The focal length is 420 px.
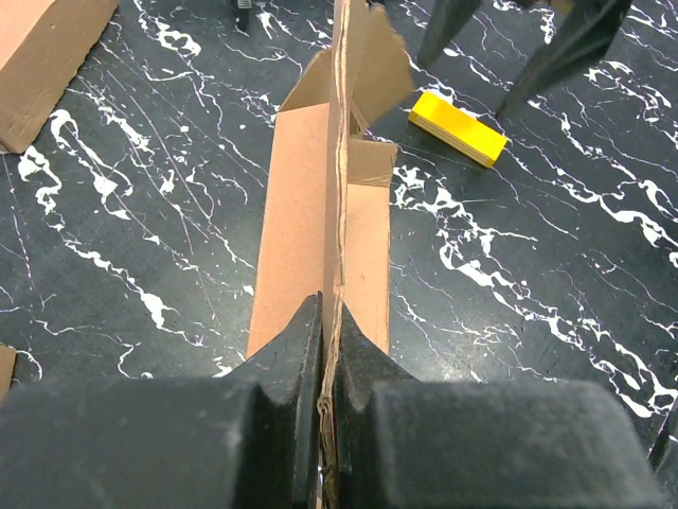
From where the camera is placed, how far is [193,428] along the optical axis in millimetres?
31

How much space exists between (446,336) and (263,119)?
240 millimetres

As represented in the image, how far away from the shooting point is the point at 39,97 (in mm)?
329

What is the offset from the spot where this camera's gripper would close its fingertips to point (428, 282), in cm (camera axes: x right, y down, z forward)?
(7.9, 0.1, 18.3)

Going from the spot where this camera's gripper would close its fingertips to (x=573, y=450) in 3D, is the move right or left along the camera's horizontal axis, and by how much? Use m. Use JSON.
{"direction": "right", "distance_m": 0.020}

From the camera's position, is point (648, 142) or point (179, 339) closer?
point (179, 339)

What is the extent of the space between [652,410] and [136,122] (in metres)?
0.477

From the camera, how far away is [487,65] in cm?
42.1

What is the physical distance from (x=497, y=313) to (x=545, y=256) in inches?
2.83

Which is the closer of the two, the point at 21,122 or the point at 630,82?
the point at 21,122

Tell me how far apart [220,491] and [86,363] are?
303 millimetres

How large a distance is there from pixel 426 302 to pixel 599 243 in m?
0.174

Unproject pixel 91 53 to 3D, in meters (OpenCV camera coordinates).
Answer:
(-0.215, -0.183, 0.369)

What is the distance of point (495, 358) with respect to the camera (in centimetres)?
31.7

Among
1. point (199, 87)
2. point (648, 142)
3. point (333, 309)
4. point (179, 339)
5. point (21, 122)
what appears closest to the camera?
point (333, 309)

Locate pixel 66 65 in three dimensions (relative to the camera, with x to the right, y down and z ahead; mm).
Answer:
(-223, -162, 346)

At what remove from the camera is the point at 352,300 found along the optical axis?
1.033ft

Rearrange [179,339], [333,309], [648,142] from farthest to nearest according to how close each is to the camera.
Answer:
[648,142] > [179,339] > [333,309]

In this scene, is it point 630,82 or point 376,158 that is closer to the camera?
point 376,158

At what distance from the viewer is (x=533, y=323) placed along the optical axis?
33.1cm

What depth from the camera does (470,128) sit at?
371mm

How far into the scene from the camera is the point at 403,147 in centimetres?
37.4

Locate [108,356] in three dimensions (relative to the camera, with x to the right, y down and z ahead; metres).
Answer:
(-0.154, 0.069, 0.285)

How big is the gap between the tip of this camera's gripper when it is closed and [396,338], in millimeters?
177

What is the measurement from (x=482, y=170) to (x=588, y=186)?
10.4 centimetres

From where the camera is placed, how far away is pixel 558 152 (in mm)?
394

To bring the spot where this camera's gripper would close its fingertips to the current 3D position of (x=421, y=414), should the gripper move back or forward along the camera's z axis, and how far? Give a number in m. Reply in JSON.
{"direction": "back", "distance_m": 0.118}
